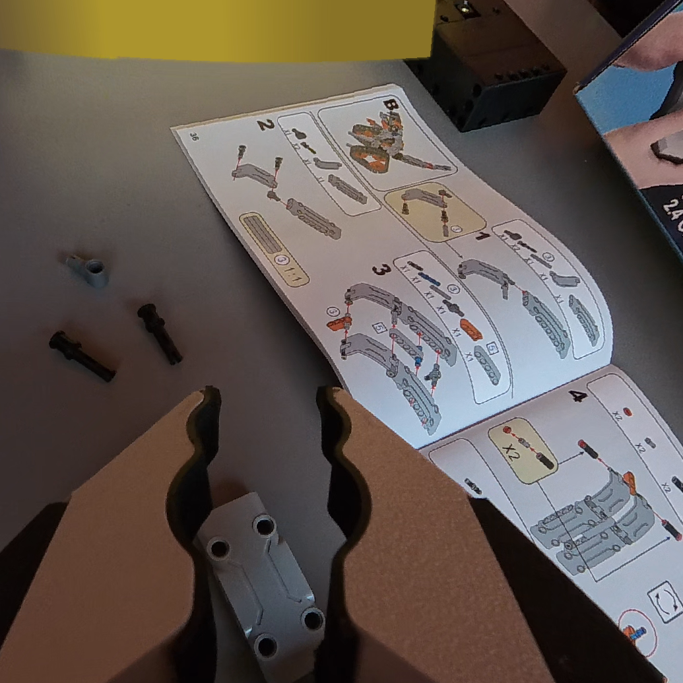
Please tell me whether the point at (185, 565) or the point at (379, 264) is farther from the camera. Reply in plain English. Of the point at (185, 565) and the point at (379, 264), the more distant from the viewpoint is the point at (379, 264).
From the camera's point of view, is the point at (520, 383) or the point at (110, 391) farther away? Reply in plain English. Checking the point at (110, 391) against the point at (520, 383), the farther from the camera turns out to be the point at (520, 383).
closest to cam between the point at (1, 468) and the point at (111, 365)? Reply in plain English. Looking at the point at (1, 468) and the point at (111, 365), what sits nearer the lens is the point at (1, 468).
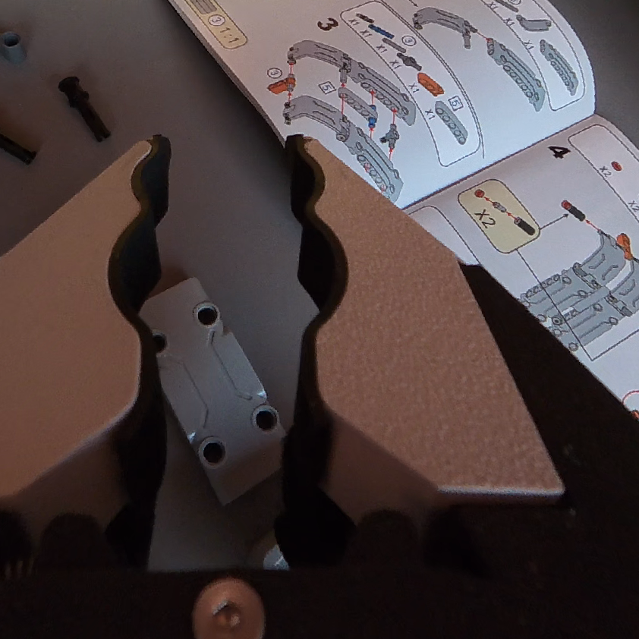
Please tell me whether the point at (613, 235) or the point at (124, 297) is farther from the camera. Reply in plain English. Of the point at (613, 235) and the point at (124, 297), the more distant from the viewpoint is the point at (613, 235).
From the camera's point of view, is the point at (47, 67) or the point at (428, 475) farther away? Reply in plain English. Checking the point at (428, 475) against the point at (47, 67), the farther from the camera turns out to be the point at (47, 67).
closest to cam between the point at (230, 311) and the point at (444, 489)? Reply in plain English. Looking at the point at (230, 311) and the point at (444, 489), what sits nearer the lens is the point at (444, 489).
